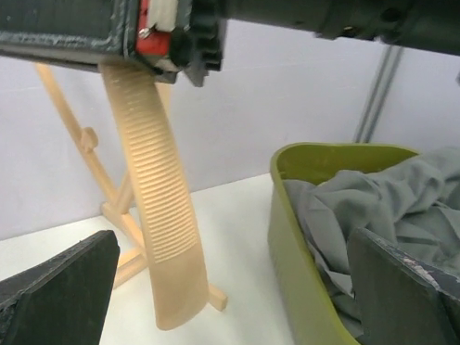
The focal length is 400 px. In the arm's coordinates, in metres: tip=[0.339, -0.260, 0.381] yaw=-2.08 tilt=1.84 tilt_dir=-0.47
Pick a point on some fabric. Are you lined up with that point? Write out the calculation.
Fabric: pixel (438, 204)
Spot straight below the gripper: below the picture
Error right in the picture: about 0.263 m
Error up in the picture: about 0.269 m
Picture right, in the arm's axes = (cos(yaw), sin(yaw)) = (cos(-2.08), sin(-2.08)) = (-0.487, -0.873)
Picture up, in the arm's axes = (-sin(yaw), cos(yaw)) = (0.873, -0.487)
Move = error right * picture right + error up * picture up = 0.263 * (-0.487, -0.873) + 0.269 * (0.873, -0.487) = (0.107, -0.361) m
Goal = tip + move = (0.339, -0.260) + (0.107, -0.361) = (0.446, -0.621) m
Length of the move = sqrt(0.107^2 + (-0.361)^2) = 0.377 m
Lined up (within 0.02 m)? 0.377 >= 0.02, so no
